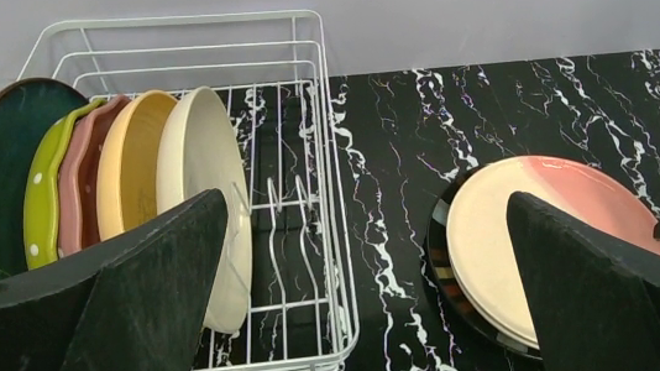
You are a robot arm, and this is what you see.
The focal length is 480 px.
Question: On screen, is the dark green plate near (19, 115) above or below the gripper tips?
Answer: above

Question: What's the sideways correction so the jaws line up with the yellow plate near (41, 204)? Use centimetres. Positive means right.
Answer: -20.7

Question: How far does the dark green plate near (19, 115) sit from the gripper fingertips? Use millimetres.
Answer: 314

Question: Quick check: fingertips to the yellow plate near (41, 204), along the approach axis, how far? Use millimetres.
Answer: 80

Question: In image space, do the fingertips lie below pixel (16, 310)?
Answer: no

